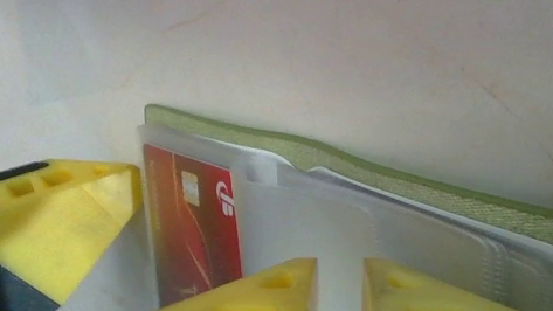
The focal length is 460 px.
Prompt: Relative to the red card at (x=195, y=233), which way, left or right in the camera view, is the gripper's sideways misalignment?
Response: Right

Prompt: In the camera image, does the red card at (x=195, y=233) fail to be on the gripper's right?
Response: Yes

